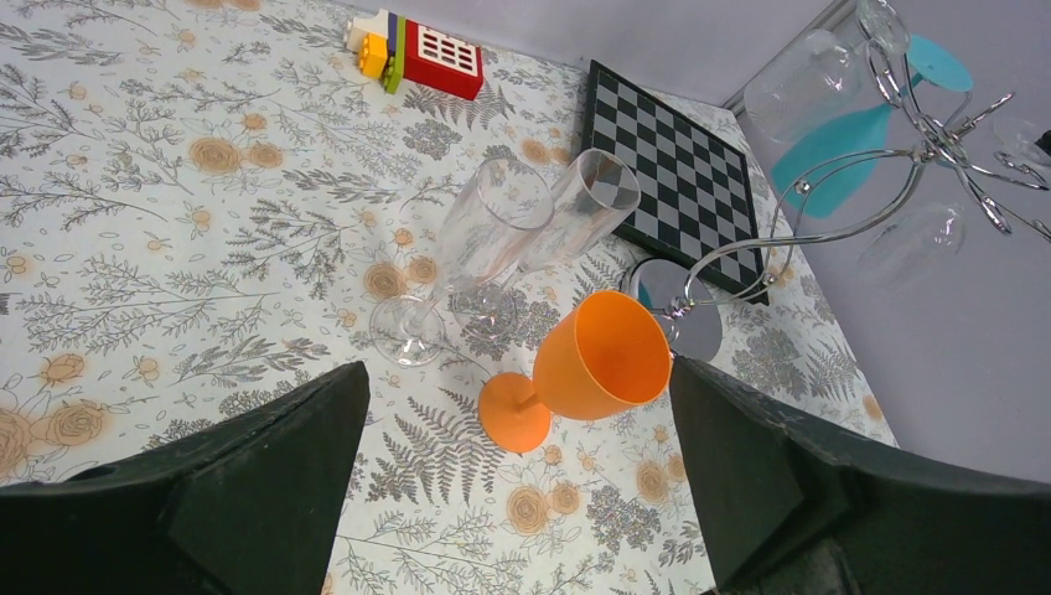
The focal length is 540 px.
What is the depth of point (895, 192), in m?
0.80
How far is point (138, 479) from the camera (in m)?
0.07
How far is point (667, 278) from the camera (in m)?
0.66
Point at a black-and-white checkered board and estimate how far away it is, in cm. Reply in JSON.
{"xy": [694, 216], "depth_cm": 73.5}
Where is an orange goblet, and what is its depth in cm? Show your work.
Position in the image: (604, 356)
Endpoints: (543, 343), (605, 416)
Size in the image = √((605 − 543)² + (416 − 343)²) = 96 px
Physical size ≈ 6.7 cm
Depth = focal length × physical size / size in the image = 540 × 6.7 / 96 = 37.7 cm
